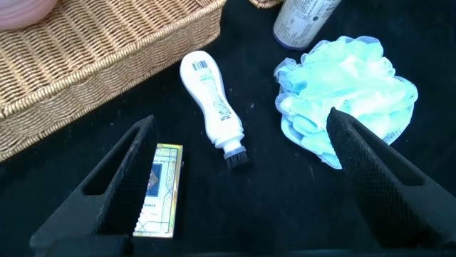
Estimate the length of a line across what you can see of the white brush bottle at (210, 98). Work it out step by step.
Physical size ≈ 13.6 cm
Opposite edges: (190, 52), (236, 154)
Apparent size = √((236 − 190)² + (154 − 52)²) = 112 px
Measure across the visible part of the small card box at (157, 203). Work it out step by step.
Physical size ≈ 9.5 cm
Opposite edges: (153, 237), (165, 144)
Apparent size = √((165 − 153)² + (237 − 144)²) = 94 px
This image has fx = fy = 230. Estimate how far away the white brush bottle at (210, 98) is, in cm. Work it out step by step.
Depth = focal length × physical size / apparent size = 230 × 13.6 / 112 = 27.9 cm
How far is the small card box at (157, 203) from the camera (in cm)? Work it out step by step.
Depth = focal length × physical size / apparent size = 230 × 9.5 / 94 = 23.2 cm
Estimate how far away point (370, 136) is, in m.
0.097
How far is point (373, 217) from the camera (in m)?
0.086
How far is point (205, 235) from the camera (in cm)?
24.8
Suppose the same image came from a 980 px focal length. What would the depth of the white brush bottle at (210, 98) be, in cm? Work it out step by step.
Depth = focal length × physical size / apparent size = 980 × 13.6 / 112 = 119.0 cm
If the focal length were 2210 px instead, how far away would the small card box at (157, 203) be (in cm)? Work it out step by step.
Depth = focal length × physical size / apparent size = 2210 × 9.5 / 94 = 223.4 cm
